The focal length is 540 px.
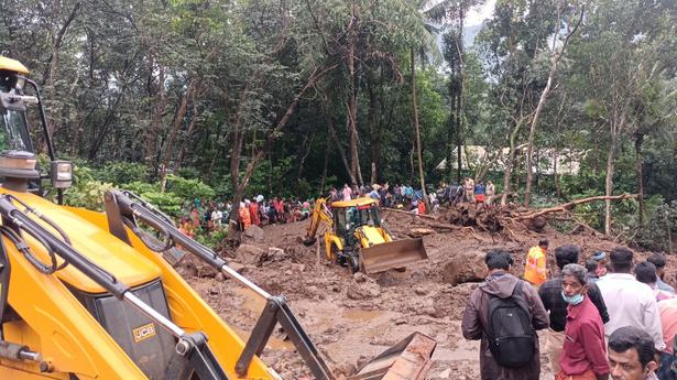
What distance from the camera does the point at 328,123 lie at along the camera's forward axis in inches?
1078

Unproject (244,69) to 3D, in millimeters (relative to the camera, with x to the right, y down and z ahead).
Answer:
(-3395, -4353, 19547)

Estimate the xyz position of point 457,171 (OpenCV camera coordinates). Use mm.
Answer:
(7461, -1174, 33812)

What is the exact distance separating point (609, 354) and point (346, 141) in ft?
89.9

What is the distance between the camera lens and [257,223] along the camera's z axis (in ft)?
72.5

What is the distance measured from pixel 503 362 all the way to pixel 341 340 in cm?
510

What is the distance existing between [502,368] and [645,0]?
20075 millimetres

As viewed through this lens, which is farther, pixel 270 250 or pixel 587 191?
pixel 587 191

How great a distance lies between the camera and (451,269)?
40.5 ft

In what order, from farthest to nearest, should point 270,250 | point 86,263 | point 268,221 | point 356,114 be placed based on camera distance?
1. point 356,114
2. point 268,221
3. point 270,250
4. point 86,263

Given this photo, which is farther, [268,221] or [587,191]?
[587,191]

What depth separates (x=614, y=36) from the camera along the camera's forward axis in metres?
20.0

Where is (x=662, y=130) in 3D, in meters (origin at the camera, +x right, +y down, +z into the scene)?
(14.14, -2.60, 23.55)

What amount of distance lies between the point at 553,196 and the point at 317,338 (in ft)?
78.4

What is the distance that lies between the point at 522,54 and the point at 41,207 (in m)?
28.7

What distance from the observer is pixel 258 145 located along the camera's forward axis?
2797 cm

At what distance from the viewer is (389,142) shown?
3106cm

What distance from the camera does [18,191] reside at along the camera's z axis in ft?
12.6

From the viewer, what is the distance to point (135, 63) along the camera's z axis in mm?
20438

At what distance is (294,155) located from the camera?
29.4 metres

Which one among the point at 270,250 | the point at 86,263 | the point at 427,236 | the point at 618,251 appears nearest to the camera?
the point at 86,263

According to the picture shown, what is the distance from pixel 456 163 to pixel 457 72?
6166mm

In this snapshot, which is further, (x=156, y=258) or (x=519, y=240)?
(x=519, y=240)
